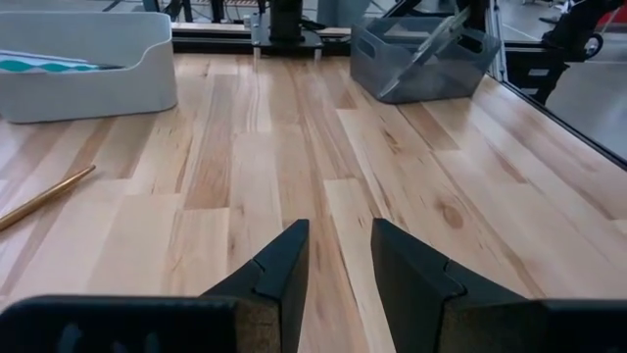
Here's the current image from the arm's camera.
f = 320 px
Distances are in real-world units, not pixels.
A straight line from the point at (203, 308) to the point at (38, 229) would be 29.1 cm long.
From the viewpoint of this photo, the point at (389, 48) is 40.8 cm away.
The estimated depth of the point at (52, 329) from the camera is 3.4 cm.
The estimated distance from the point at (99, 104) to the point at (144, 212) is 17.5 cm.
